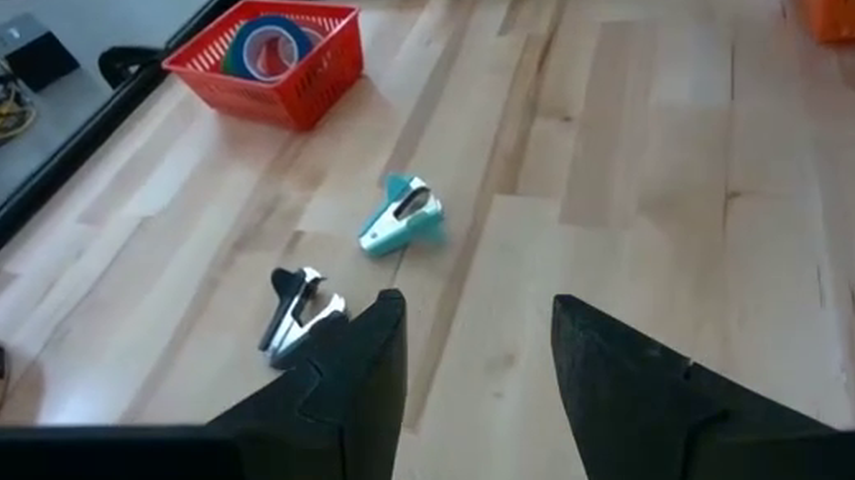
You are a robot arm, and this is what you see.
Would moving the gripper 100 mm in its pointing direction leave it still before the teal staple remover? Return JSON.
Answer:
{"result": true}
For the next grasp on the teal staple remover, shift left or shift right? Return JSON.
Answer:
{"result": "left"}
